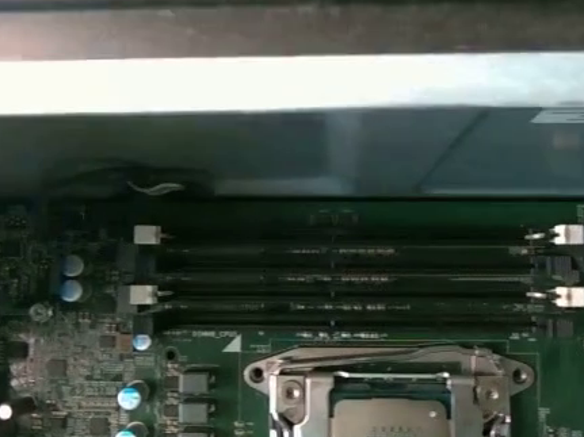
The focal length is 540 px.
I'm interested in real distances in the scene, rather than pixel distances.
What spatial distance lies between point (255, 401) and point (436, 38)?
0.17 metres

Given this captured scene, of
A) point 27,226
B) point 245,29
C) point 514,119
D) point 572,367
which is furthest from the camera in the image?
point 27,226

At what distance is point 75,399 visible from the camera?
0.20m

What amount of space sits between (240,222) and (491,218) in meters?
0.09

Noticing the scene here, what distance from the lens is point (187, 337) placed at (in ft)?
0.65

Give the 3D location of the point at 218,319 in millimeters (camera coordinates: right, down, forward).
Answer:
(-26, 37, 197)

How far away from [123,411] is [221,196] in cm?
8.6

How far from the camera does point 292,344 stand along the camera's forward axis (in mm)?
194

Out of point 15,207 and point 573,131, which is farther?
point 15,207

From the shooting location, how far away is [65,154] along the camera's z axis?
14.6cm

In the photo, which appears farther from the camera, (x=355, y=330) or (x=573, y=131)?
(x=355, y=330)

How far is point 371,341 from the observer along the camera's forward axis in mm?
192

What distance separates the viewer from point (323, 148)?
0.438ft

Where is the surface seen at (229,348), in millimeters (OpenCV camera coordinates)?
(-22, 47, 197)

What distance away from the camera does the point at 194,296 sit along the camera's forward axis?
0.20 meters

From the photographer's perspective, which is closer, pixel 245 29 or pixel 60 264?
pixel 245 29

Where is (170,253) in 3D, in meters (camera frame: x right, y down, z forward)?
(-0.043, 0.013, 0.196)

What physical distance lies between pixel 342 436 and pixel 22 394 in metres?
0.12

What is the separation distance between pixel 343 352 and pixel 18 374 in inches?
4.74

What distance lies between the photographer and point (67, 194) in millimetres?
205

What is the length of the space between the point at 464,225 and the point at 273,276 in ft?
0.23

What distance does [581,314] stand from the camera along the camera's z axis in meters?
0.19

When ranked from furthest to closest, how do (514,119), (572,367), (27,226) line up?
(27,226) → (572,367) → (514,119)
